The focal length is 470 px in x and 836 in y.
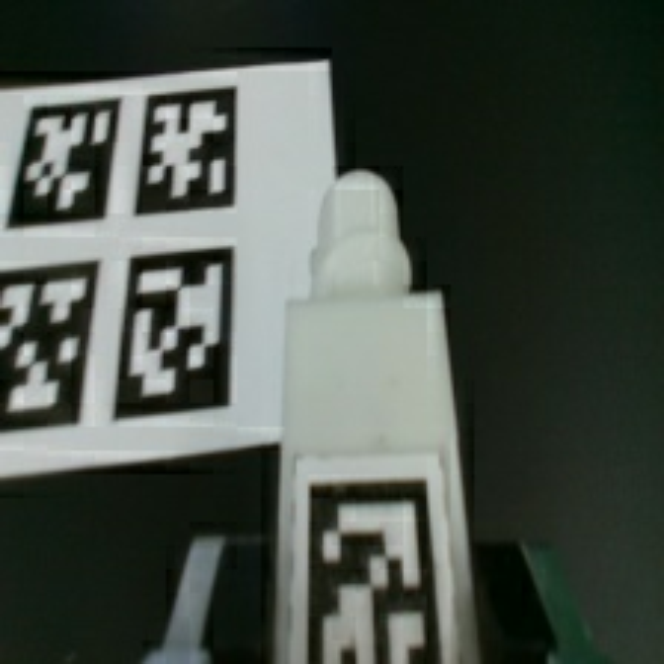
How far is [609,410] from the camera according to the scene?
19.2 centimetres

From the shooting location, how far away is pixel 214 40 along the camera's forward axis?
26.4 cm

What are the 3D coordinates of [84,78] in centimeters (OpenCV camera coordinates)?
(-13.7, -7.6, 25.5)

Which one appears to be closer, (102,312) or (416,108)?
(102,312)

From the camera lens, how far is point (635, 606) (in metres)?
0.169

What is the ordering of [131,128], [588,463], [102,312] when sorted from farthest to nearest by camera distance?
1. [131,128]
2. [102,312]
3. [588,463]

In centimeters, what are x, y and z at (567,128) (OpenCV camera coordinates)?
(11.8, -5.7, 24.1)

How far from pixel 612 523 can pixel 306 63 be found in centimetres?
19.0

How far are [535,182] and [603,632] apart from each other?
0.392ft

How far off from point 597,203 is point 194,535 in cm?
20.1

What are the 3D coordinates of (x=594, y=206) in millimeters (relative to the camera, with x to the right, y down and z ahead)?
(124, -33, 226)

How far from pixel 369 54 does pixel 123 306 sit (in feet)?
0.483

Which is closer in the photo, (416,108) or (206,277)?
(206,277)

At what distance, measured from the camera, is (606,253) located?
0.217m

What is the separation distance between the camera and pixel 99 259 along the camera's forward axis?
0.712ft

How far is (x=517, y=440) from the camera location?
0.618 feet

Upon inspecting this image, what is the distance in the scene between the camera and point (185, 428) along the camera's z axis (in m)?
0.191

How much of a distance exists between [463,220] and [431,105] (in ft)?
0.151

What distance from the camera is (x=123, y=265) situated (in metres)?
0.216

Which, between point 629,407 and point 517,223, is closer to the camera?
point 629,407

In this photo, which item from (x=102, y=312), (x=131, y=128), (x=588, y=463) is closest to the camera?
(x=588, y=463)

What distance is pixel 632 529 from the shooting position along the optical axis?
0.178 meters

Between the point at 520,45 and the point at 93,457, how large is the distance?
0.795 feet
